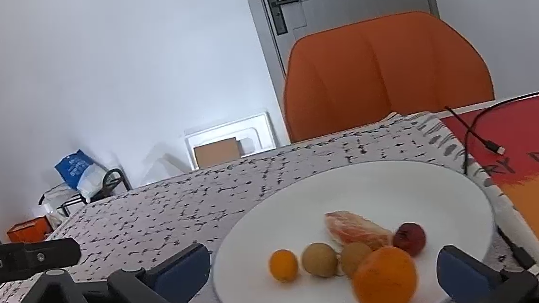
To get the kumquat over to the white plate at (431, 191), would it have to go right or left in the image?

right

can you tell me if the kumquat is down or up from the white plate at (431, 191) in the picture?

down

Can you confirm whether the kumquat is wider than 9.6 mm?

yes

Given the location of the kumquat at (283, 266), what camera-frame translation (left/right, up/down, forward/back) would bring the segment at (357, 230) to it? Roughly is fine.

left: 55 mm, down: 25 mm, back: 12 mm

